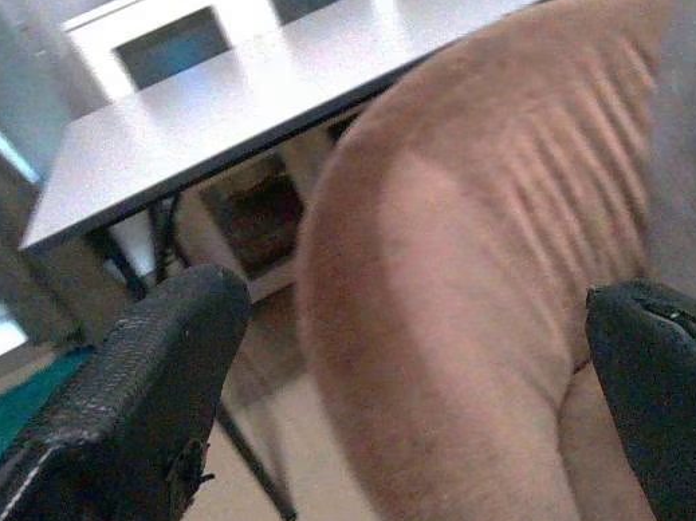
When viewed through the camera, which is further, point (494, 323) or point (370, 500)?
point (494, 323)

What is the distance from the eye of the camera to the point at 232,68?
97.3 cm

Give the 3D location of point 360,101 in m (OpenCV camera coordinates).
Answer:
(0.016, -0.196, 0.674)

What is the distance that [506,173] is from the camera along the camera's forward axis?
0.556 meters

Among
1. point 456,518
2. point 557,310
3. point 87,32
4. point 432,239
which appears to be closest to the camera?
point 456,518

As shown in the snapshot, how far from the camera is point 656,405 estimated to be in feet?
0.256

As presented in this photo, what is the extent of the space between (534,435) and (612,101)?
378mm

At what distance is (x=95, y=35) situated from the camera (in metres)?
1.075

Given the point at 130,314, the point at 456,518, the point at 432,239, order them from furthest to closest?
the point at 432,239 > the point at 456,518 > the point at 130,314

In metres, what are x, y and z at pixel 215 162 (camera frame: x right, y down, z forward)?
(-0.154, -0.114, 0.644)

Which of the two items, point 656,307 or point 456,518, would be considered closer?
point 656,307

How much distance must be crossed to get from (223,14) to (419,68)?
68.3 cm

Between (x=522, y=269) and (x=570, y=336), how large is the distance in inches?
4.47

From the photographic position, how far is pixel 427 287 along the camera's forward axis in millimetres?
445

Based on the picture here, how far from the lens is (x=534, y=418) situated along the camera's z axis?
1.579 ft

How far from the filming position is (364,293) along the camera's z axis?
1.435 feet

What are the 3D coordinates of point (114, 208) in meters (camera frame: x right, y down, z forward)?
(-0.265, -0.059, 0.632)

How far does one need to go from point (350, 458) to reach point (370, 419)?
34 mm

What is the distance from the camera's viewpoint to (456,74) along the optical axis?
23.23 inches

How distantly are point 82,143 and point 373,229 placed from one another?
65.1 centimetres

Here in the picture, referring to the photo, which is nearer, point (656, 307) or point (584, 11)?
point (656, 307)

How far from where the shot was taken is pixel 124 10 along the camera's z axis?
3.513ft

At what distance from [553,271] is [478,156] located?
14.7 cm
